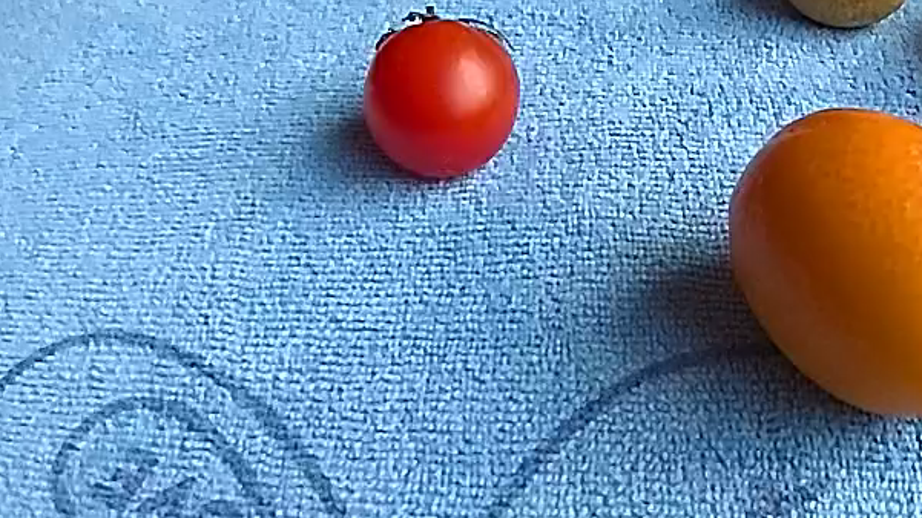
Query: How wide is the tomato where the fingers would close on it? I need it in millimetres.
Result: 26 mm
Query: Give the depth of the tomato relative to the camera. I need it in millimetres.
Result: 146 mm
